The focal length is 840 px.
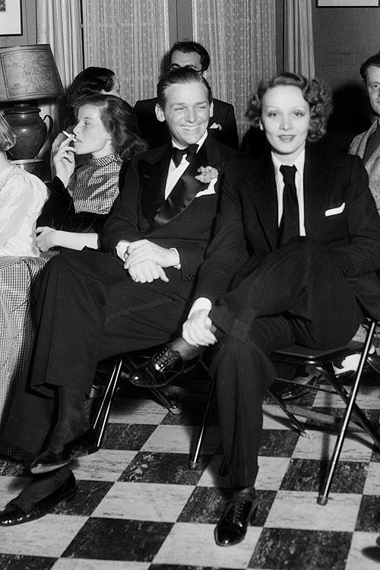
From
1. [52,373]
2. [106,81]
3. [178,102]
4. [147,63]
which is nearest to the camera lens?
[52,373]

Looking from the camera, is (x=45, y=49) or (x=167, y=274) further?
(x=45, y=49)

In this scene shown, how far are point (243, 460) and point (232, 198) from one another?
1.04m

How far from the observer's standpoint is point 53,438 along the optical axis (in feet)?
9.01

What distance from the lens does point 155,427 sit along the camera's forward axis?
3533 millimetres

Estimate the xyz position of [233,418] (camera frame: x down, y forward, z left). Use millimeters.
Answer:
(412, 2609, -135)

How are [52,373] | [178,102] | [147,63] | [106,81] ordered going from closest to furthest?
[52,373] → [178,102] → [106,81] → [147,63]

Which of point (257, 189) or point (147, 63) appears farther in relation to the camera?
point (147, 63)

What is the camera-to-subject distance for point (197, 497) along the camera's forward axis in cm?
287

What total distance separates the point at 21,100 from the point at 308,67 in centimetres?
215

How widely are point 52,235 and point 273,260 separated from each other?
53.6 inches

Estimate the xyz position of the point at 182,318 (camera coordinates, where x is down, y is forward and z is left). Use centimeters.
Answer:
(12, 319, 3)

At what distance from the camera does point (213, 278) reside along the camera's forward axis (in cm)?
304

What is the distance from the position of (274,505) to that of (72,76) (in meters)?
4.00

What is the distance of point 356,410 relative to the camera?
2.93 meters

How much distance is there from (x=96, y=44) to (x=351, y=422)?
378 centimetres

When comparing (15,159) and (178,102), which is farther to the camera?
(15,159)

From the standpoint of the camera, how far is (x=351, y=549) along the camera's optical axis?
246 cm

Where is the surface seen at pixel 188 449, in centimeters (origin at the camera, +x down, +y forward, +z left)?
(64, 329, 1)

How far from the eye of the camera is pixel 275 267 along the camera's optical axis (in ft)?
8.71

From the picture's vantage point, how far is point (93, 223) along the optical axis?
3.81m

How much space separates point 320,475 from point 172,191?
127cm

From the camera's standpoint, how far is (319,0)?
6332 millimetres
